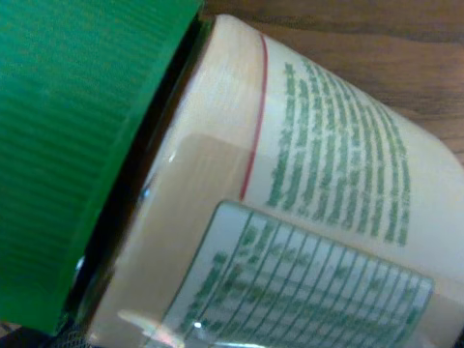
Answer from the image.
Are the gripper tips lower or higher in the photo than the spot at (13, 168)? lower
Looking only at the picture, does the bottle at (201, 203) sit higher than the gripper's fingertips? yes
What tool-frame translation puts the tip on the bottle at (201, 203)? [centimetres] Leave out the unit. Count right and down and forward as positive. [-1, -5, -3]
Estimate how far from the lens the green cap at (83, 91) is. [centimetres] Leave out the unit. 5
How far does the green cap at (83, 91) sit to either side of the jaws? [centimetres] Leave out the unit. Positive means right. -3
